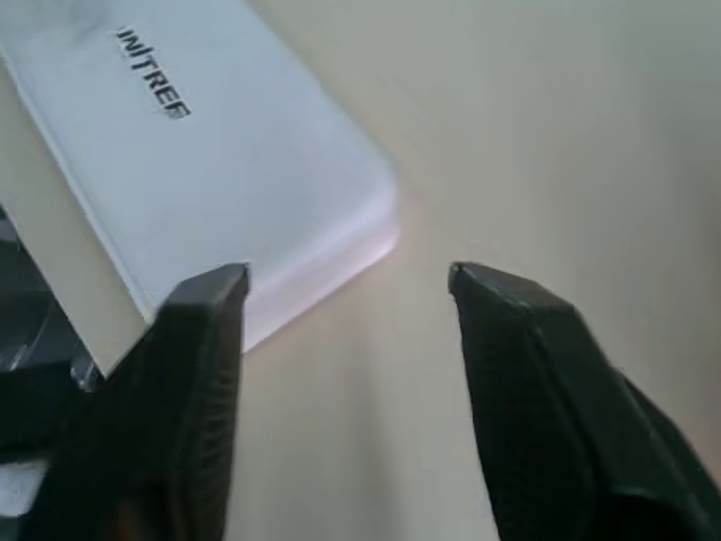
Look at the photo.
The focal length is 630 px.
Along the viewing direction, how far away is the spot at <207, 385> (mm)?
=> The z-distance from the camera to the spot at <207, 385> is 64 mm.
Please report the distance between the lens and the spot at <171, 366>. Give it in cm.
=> The spot at <171, 366> sits 6.5 cm from the camera.
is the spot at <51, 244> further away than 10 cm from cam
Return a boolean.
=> True
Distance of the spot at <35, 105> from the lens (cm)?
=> The spot at <35, 105> sits 19.0 cm from the camera.
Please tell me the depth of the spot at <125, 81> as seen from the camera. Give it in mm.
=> The depth of the spot at <125, 81> is 189 mm.
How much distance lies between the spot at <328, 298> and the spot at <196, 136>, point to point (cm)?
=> The distance separating the spot at <328, 298> and the spot at <196, 136> is roughly 6.2 cm.
